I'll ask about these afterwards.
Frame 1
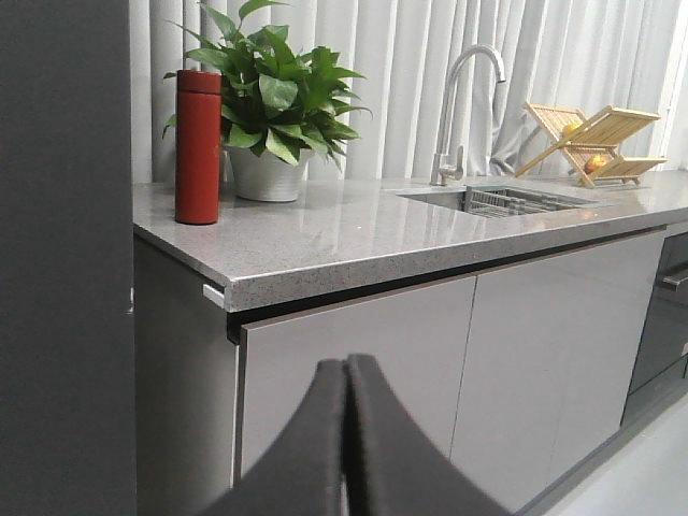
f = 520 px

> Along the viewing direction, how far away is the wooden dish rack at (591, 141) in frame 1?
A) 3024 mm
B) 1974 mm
B)
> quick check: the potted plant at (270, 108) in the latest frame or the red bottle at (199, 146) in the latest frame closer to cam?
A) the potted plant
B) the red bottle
B)
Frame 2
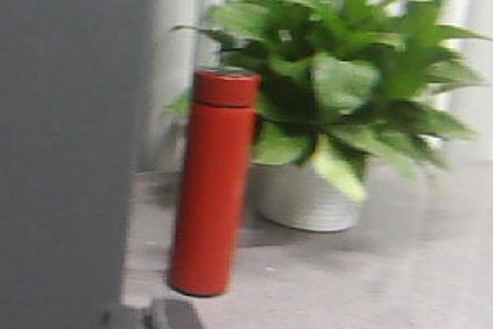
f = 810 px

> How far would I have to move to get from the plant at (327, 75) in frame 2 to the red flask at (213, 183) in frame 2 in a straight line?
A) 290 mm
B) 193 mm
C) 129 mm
B)
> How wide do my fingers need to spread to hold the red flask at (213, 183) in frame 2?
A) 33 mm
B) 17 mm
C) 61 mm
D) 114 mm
C)
